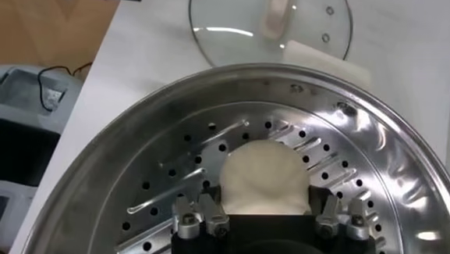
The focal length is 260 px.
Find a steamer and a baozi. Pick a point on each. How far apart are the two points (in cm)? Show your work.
Steamer: pixel (405, 180), depth ~ 21.1 cm
Baozi: pixel (261, 177), depth ~ 21.4 cm
Gap in the image plane ~ 12.0 cm
Depth gap = 21.4 - 21.1 = 0.3 cm
Straight-line distance = sqrt(gap in the image plane**2 + depth gap**2) = sqrt(12.0**2 + 0.3**2) = 12.0 cm
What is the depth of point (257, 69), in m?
0.186
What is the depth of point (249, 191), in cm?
20.9
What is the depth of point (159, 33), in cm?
40.6
